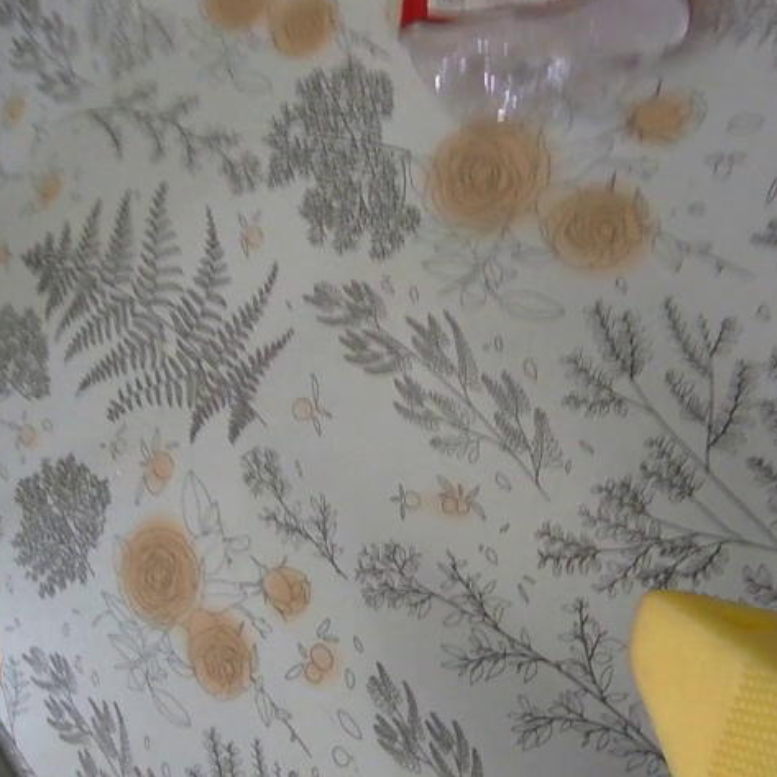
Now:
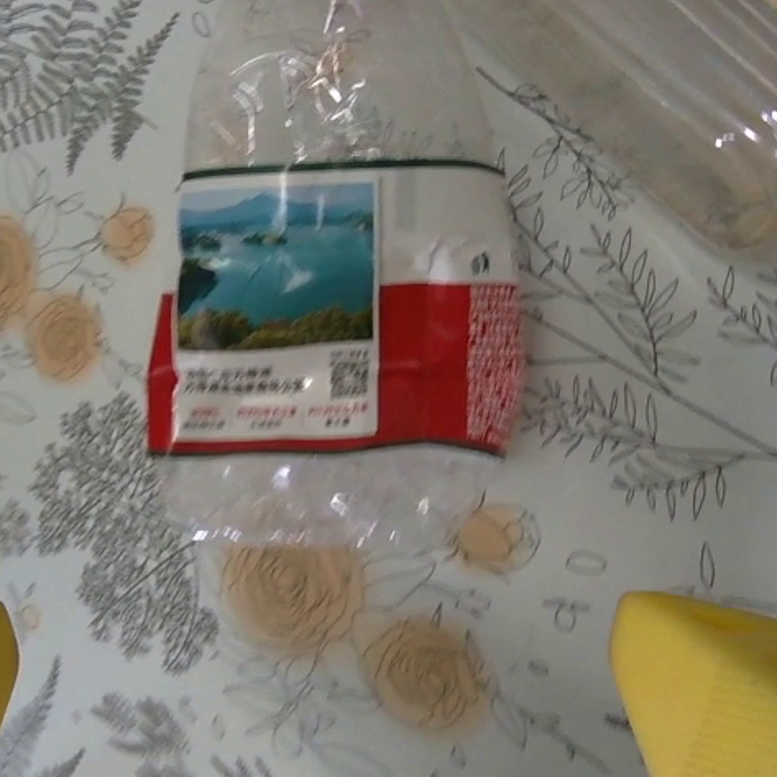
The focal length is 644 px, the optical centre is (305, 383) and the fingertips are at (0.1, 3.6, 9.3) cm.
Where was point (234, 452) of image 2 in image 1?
[467, 23]
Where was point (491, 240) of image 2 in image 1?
out of view
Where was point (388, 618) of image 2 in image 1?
[569, 189]
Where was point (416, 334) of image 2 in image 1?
out of view
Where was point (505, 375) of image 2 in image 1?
out of view
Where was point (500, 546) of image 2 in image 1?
[671, 121]
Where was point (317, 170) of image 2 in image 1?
out of view
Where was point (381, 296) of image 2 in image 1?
out of view
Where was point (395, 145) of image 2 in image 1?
out of view
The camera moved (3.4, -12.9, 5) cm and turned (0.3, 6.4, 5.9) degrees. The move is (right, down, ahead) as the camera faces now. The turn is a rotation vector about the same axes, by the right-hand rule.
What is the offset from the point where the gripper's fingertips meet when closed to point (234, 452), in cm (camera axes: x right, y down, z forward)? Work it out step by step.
In image 1: (467, 23)
Lens distortion: small
Without the rotation = (467, 23) rotated by (-0.3, -6.4, -5.9) degrees = (356, 23)
Shift in y = 23 - 452 = -429 px
Pixels from centre = 23 - 383 = -360 px
Depth = (focal length * move down - pixels from centre * move ahead) / shift = (644 * (-12.9) - (-360) * 5) / (-429) = (-8307.6 - (-1800)) / (-429) = -6507.6 / (-429) = 15.2 cm
Right of the camera = (x - centre x) * depth / focal length = (234 - 305) * 15.2 / 644 = -1.7 cm
Down from the camera = (y - centre y) * depth / focal length = (452 - 383) * 15.2 / 644 = 1.6 cm
From the fingertips = (right, down, depth) - fingertips = (-1.7, 1.6, 15.2) - (0.1, 3.6, 9.3) = (-1.8, -2.0, 5.9) cm
Is that point where the fingertips would close? no
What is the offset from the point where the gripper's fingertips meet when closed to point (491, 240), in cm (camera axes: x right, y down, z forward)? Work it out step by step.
In image 1: out of view, so can't triangulate
Estimated depth: about 13.4 cm
Right of the camera = (x - centre x) * depth / focal length = (491 - 305) * 13.4 / 644 = 3.9 cm
Down from the camera = (y - centre y) * depth / focal length = (240 - 383) * 13.4 / 644 = -3.0 cm
From the fingertips = (right, down, depth) - fingertips = (3.9, -3.0, 13.4) - (0.1, 3.6, 9.3) = (3.8, -6.6, 4.1) cm
Is that point where the fingertips would close? no
